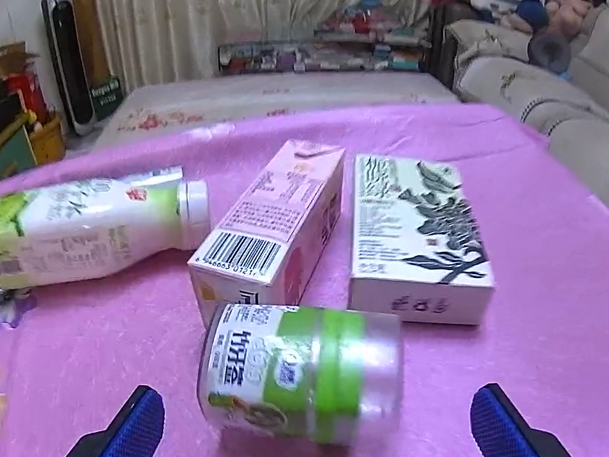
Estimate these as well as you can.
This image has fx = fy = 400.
Input: Would the leaf box located at column 415, row 239 get closer to the centre if the camera's view shifted left? Format: JSON
Output: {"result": "no"}
Input: A hand reaching in from which edge of the photo is more likely to knock the leaf box located at column 415, row 239, right or left? Format: JSON
Output: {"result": "right"}
